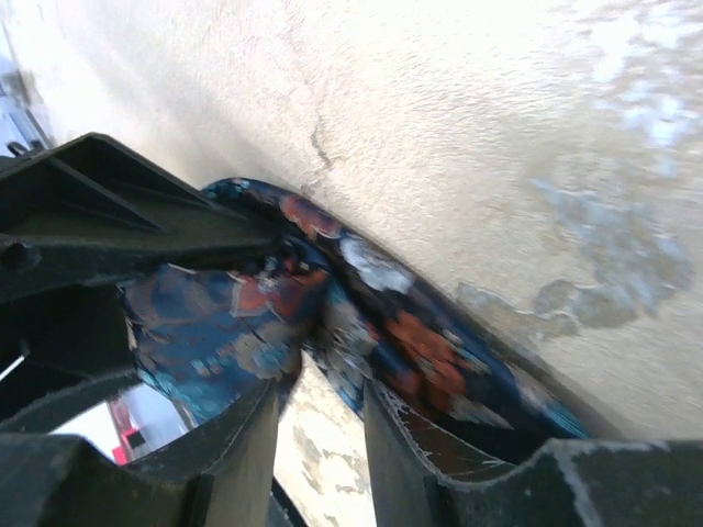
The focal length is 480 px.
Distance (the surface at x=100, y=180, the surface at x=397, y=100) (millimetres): 116
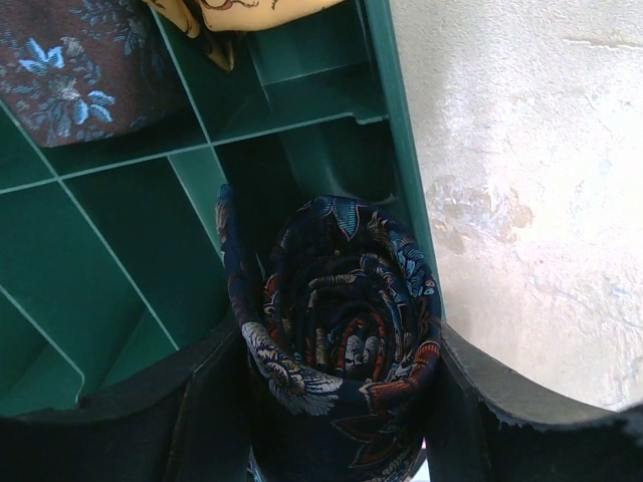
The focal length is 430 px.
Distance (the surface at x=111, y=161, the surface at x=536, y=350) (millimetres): 261
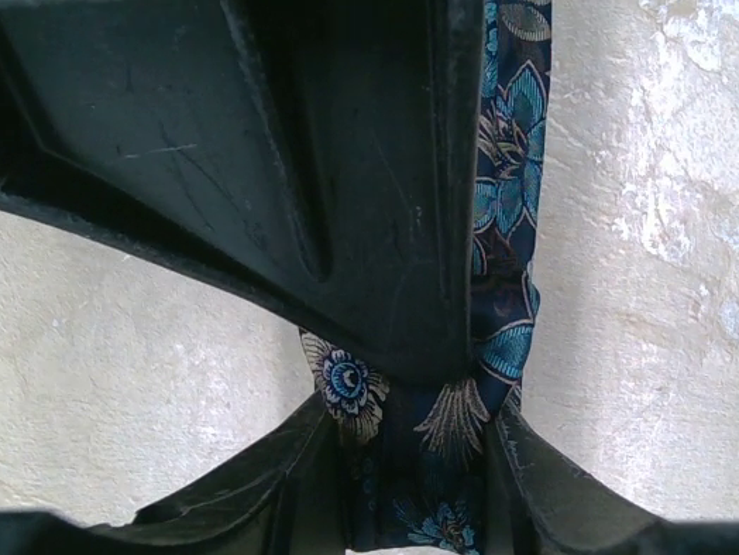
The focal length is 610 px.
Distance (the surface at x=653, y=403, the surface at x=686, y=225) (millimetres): 49
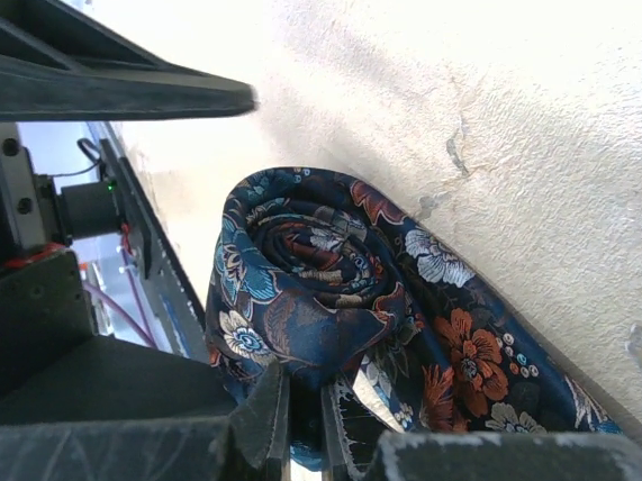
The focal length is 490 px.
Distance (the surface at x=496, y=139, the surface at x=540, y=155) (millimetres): 13
